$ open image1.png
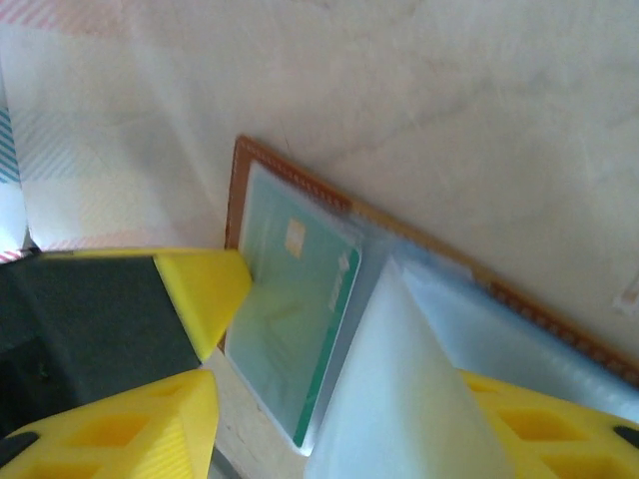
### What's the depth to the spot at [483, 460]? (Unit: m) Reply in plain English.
From the viewpoint of this photo, the spot at [483, 460] is 0.063 m away.

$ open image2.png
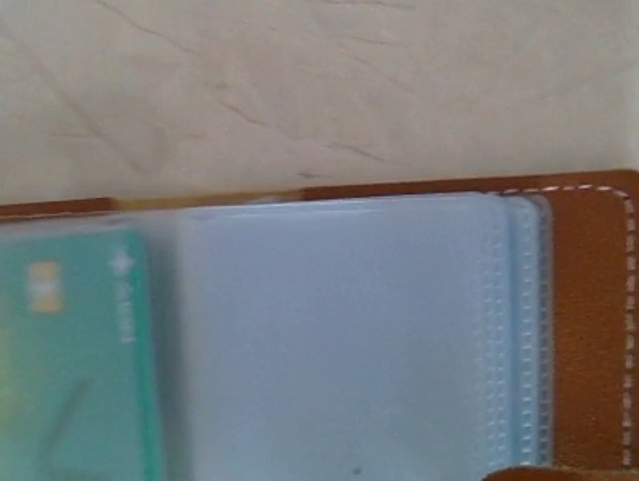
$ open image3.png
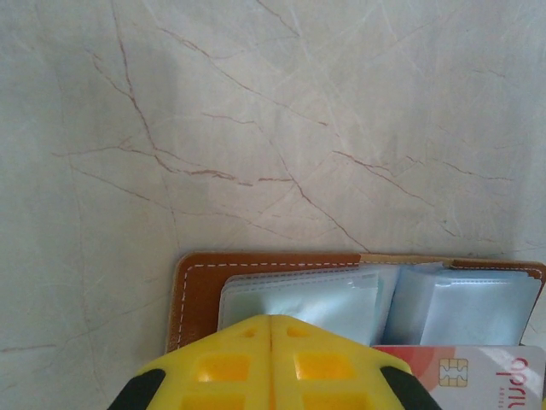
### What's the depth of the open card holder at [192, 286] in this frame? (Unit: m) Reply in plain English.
From where the picture was taken, the open card holder at [192, 286] is about 0.086 m away.

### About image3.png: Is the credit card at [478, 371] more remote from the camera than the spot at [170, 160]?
Yes

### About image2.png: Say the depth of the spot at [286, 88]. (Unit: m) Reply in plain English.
Seen from the camera, the spot at [286, 88] lies at a depth of 0.123 m.

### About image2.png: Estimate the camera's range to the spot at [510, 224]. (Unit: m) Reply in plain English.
The spot at [510, 224] has a depth from the camera of 0.107 m.

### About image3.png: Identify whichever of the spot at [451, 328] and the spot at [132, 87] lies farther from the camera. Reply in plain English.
Between the spot at [132, 87] and the spot at [451, 328], the one that lies farther from the camera is the spot at [451, 328].

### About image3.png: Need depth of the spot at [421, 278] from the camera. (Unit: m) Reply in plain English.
Measured from the camera, the spot at [421, 278] is 0.111 m away.

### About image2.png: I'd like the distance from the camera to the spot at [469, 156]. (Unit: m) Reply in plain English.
The depth of the spot at [469, 156] is 0.112 m.

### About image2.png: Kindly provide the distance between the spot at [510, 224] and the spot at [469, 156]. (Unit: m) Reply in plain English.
The distance separating the spot at [510, 224] and the spot at [469, 156] is roughly 0.014 m.

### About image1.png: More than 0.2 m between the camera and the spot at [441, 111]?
No

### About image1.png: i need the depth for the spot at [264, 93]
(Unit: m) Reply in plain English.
The distance between the camera and the spot at [264, 93] comes out to 0.138 m.

